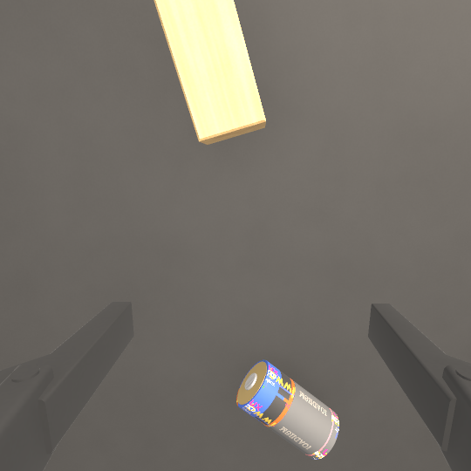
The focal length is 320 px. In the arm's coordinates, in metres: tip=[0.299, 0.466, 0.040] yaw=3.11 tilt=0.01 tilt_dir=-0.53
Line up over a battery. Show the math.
Battery: pixel (288, 410)
Going straight down, the gripper lands at: (254, 259)
Error right in the picture ≈ 0.018 m
Error up in the picture ≈ -0.069 m
Picture right, in the arm's axes = (cos(yaw), sin(yaw)) = (cos(3.11), sin(3.11)) = (-1.000, 0.032)
Picture up, in the arm's axes = (-sin(yaw), cos(yaw)) = (-0.032, -1.000)
Move = error right × picture right + error up × picture up = 0.018 × (-1.000, 0.032) + (-0.069) × (-0.032, -1.000) = (-0.016, 0.070) m
New position = tip + move = (0.299, 0.466) + (-0.016, 0.070) = (0.283, 0.536) m
Distance to move = √((-0.016)² + 0.070²) = 0.072 m
Already lined up (within 0.02 m)? 0.072 ≥ 0.02, so no
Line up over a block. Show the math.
Block: pixel (212, 67)
Going straight down, the gripper lands at: (254, 259)
Error right in the picture ≈ -0.017 m
Error up in the picture ≈ 0.084 m
Picture right, in the arm's axes = (cos(yaw), sin(yaw)) = (cos(3.11), sin(3.11)) = (-1.000, 0.032)
Picture up, in the arm's axes = (-sin(yaw), cos(yaw)) = (-0.032, -1.000)
Move = error right × picture right + error up × picture up = -0.017 × (-1.000, 0.032) + 0.084 × (-0.032, -1.000) = (0.014, -0.085) m
New position = tip + move = (0.299, 0.466) + (0.014, -0.085) = (0.313, 0.381) m
Distance to move = √(0.014² + (-0.085)²) = 0.086 m
Already lined up (within 0.02 m)? 0.086 ≥ 0.02, so no
